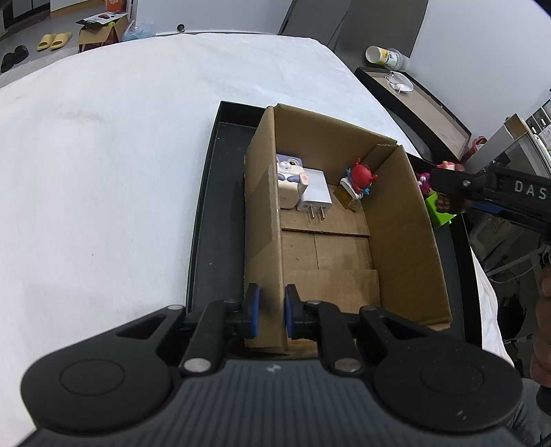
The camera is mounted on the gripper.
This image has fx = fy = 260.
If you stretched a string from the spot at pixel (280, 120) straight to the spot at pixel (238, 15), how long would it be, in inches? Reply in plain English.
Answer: A straight line from the spot at pixel (280, 120) to the spot at pixel (238, 15) would be 57.6 inches long.
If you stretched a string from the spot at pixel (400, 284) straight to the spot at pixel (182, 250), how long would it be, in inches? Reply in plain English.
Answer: A straight line from the spot at pixel (400, 284) to the spot at pixel (182, 250) would be 8.4 inches long.
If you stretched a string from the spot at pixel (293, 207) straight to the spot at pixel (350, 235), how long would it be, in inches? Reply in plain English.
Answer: A straight line from the spot at pixel (293, 207) to the spot at pixel (350, 235) would be 2.9 inches long.
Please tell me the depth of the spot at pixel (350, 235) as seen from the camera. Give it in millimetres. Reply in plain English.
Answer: The spot at pixel (350, 235) lies at roughly 283 millimetres from the camera.
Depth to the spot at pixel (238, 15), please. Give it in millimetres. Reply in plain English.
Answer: The depth of the spot at pixel (238, 15) is 1103 millimetres.
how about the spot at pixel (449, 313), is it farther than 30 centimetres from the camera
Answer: no
